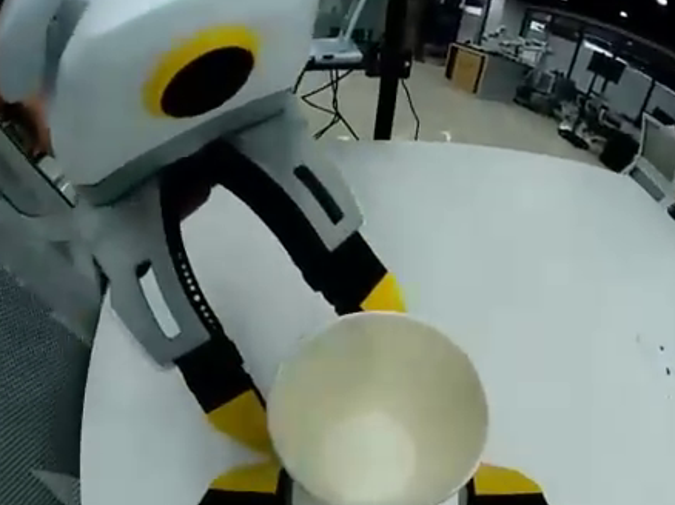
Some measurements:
camera to point column 227, row 205 distance pls
Measure in centimetres. A rough figure will do. Write numbers in words. Thirty-eight centimetres
camera to point column 458, row 100 distance pls
Measure in centimetres. A rough figure will do. Write numbers in words. Three hundred fifty centimetres
camera to point column 154, row 208 distance pls
Measure in centimetres. A rough figure will do. Write numbers in words. Ten centimetres
camera to point column 546, row 68 distance pls
Measure in centimetres. A rough figure will do. Write numbers in words. Three hundred fifty-five centimetres
camera to point column 125, row 171 distance pls
Measure in centimetres. A rough figure will do. Write numbers in words. Eight centimetres
camera to point column 467, row 73 distance pls
Measure in centimetres. A rough figure will do. Write numbers in words. Three hundred seventy-one centimetres
Along the viewing direction, how far away is point column 142, row 317, in centimetres? A rough figure will do. Write numbers in words. Ten centimetres
